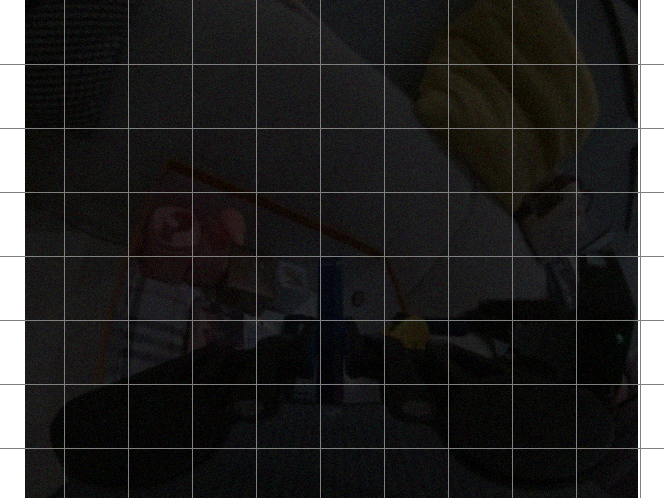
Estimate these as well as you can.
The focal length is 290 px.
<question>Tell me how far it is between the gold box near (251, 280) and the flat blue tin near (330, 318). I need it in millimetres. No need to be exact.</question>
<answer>Roughly 165 millimetres.</answer>
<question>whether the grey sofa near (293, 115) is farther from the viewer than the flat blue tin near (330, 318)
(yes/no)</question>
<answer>Yes.</answer>
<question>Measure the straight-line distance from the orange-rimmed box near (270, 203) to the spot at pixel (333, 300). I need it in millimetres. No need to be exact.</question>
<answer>Close to 161 millimetres.</answer>
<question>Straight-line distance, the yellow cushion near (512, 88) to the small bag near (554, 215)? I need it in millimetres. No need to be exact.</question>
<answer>~395 millimetres</answer>
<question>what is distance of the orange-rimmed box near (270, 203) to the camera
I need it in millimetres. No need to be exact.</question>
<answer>Looks like 267 millimetres.</answer>
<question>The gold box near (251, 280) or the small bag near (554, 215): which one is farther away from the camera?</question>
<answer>The small bag is further.</answer>
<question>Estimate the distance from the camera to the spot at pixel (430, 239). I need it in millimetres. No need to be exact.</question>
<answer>About 421 millimetres from the camera.</answer>
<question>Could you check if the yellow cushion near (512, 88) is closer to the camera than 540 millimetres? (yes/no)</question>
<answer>Yes.</answer>
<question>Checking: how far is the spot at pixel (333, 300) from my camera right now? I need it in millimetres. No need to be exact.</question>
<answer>Approximately 135 millimetres.</answer>
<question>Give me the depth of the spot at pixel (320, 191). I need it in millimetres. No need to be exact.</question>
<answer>Maybe 306 millimetres.</answer>
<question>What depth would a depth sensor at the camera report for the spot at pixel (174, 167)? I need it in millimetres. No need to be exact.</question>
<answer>Its depth is about 210 millimetres.</answer>
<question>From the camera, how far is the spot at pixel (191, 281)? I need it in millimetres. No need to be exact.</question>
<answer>Approximately 257 millimetres.</answer>
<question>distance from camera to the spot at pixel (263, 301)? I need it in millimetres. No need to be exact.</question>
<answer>The spot at pixel (263, 301) sits about 282 millimetres away.</answer>
